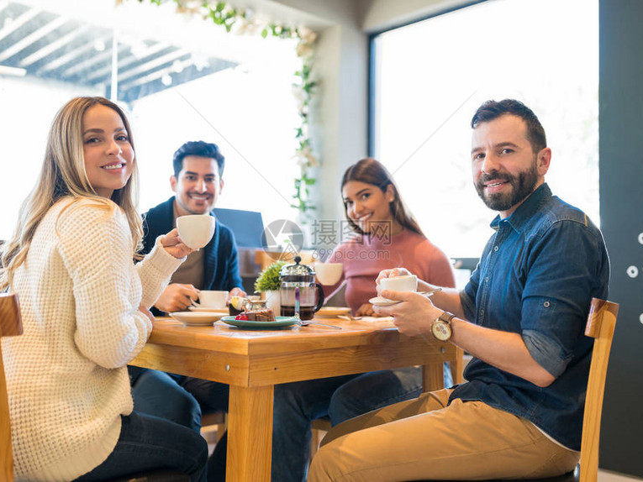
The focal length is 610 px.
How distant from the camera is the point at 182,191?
2546 mm

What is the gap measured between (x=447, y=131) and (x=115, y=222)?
2.94m

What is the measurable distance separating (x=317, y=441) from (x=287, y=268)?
1.00 meters

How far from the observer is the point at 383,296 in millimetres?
1360

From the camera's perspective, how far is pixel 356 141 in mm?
4225

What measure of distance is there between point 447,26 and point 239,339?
10.7ft

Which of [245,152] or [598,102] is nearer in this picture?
[598,102]

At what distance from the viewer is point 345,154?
13.6 feet

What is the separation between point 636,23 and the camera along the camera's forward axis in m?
2.65

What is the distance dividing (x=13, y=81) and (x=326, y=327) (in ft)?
7.82

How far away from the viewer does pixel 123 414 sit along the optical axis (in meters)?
1.25

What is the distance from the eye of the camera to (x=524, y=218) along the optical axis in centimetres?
141

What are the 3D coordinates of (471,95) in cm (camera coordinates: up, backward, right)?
(90, -378, 93)

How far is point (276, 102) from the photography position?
4.17m

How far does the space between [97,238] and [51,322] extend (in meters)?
0.18

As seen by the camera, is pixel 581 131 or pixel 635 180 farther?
pixel 581 131

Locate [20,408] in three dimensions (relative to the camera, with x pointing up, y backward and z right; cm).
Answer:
(-30, -111, -54)

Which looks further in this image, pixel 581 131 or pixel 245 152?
pixel 245 152

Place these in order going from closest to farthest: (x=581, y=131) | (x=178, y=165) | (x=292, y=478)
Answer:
(x=292, y=478)
(x=178, y=165)
(x=581, y=131)

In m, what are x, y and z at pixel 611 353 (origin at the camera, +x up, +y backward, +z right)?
(-0.48, -2.60, 1.24)

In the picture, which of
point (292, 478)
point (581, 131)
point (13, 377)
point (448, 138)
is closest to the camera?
point (13, 377)

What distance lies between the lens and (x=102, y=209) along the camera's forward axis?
4.09 ft

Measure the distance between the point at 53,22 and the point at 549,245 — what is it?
298cm
